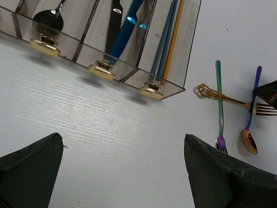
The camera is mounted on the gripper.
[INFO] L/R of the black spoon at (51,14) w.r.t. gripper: left
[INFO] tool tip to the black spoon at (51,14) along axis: 23 centimeters
